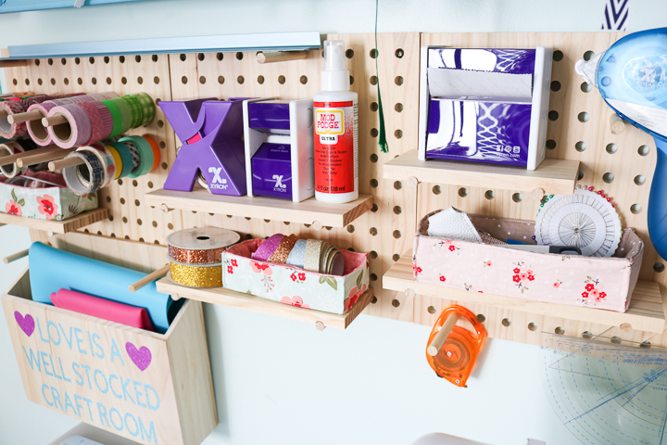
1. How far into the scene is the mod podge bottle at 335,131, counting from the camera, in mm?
730 mm
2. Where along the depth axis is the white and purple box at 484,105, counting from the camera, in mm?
679 mm
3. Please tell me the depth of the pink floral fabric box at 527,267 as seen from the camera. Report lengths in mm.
678 mm
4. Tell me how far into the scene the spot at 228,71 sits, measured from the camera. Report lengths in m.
0.841 m
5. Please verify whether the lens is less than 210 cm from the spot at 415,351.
Yes
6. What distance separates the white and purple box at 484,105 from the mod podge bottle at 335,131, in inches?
5.8 in
